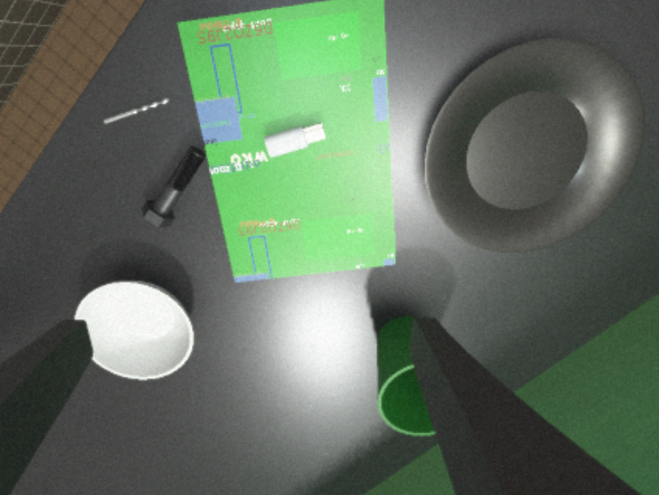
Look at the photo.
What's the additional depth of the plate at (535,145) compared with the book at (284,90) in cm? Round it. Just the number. 5
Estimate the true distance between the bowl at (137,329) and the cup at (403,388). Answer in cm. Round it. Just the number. 28
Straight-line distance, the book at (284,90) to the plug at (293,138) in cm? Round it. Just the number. 4
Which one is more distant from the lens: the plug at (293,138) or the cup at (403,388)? cup
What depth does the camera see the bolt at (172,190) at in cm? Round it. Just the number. 35
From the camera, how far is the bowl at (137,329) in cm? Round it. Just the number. 43
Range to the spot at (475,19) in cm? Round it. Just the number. 33
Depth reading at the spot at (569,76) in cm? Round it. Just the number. 34
